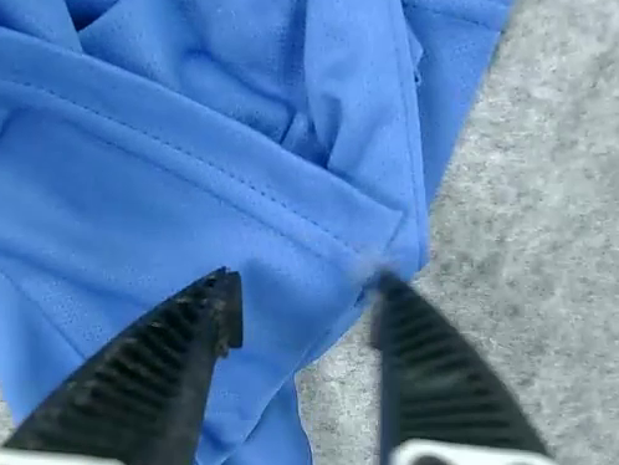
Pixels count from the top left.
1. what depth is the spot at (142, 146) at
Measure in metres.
about 0.125 m
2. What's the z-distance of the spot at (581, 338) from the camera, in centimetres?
about 19.9 cm
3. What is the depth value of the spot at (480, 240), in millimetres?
about 179 mm
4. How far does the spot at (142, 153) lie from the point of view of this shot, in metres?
about 0.126 m
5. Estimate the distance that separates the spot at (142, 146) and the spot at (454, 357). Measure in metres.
about 0.079 m
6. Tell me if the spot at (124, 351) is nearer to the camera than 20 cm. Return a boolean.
true
